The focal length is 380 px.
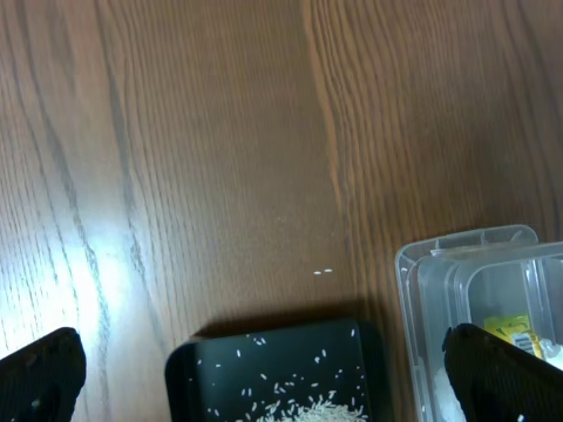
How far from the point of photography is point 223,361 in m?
0.354

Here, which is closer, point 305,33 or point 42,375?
point 42,375

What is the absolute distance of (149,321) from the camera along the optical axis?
35.1 centimetres

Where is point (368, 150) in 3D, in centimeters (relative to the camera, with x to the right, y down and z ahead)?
(8.4, -5.8, 37.4)

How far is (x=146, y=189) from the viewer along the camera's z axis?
0.352 meters

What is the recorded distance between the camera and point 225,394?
0.354 metres

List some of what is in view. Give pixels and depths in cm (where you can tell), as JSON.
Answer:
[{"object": "clear tub", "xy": [519, 270]}, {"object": "black tray", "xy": [182, 363], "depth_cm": 34.9}, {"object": "bench", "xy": [177, 140], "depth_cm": 35.6}]

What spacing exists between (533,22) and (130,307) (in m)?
0.485

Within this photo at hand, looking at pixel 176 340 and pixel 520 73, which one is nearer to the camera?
pixel 176 340

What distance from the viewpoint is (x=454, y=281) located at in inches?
11.46

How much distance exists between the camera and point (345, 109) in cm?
37.2

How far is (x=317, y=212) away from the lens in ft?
1.207

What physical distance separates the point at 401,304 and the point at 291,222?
0.134 metres

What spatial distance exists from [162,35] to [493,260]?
1.139ft

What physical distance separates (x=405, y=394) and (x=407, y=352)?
0.041 metres

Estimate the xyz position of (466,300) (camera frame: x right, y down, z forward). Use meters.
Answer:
(0.134, 0.066, 0.284)

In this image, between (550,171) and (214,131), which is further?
(550,171)

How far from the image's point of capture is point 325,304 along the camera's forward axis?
0.367 m
